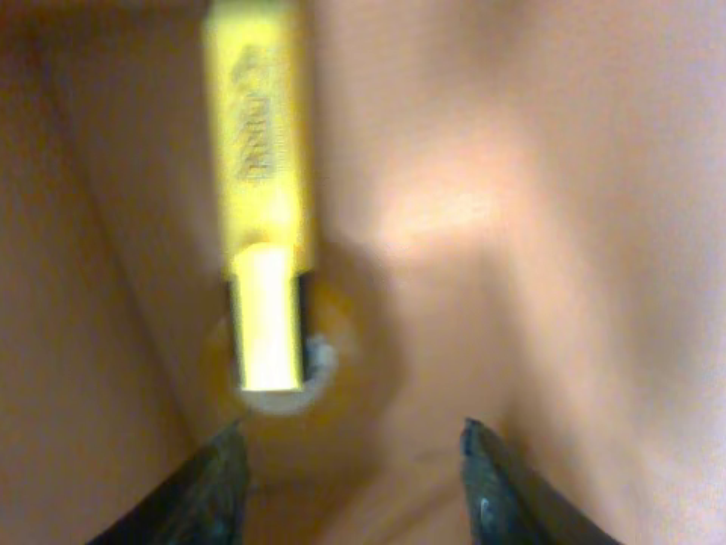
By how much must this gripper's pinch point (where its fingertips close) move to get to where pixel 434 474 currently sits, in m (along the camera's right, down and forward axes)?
(0.031, 0.050, 0.110)

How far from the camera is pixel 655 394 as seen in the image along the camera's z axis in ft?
0.65

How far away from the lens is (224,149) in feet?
0.48

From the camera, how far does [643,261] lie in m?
0.18

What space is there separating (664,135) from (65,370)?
198 mm

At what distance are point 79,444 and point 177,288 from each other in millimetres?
59

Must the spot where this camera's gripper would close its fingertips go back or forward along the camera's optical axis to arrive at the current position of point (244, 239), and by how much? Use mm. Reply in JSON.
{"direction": "forward", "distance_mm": 57}

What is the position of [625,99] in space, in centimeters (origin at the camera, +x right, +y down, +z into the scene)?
(8.5, -5.6, 15.8)

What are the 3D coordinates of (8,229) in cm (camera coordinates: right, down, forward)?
(-8.9, -1.1, 12.2)

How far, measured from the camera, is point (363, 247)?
17.0cm

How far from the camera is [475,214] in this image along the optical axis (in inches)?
6.62

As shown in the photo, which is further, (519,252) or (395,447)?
(395,447)

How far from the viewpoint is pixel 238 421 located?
0.19m

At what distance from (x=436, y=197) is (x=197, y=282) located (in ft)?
0.29

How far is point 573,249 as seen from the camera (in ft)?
0.57

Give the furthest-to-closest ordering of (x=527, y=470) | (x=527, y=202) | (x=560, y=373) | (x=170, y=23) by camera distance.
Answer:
1. (x=560, y=373)
2. (x=527, y=202)
3. (x=170, y=23)
4. (x=527, y=470)

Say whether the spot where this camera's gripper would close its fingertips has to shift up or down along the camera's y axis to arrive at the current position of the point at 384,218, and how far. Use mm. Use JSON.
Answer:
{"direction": "up", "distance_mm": 53}

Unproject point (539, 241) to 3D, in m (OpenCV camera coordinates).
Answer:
(0.062, -0.011, 0.173)

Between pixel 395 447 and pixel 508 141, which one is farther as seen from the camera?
pixel 395 447

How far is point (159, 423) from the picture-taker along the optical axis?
0.17 m

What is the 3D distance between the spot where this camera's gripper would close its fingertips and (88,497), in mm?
86

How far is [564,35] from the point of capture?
0.15 metres

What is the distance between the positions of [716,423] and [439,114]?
6.82 inches

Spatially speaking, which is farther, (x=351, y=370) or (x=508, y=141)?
(x=351, y=370)

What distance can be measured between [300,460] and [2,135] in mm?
151

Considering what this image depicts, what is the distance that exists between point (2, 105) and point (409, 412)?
165 millimetres

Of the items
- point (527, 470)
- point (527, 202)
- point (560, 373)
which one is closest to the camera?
point (527, 470)
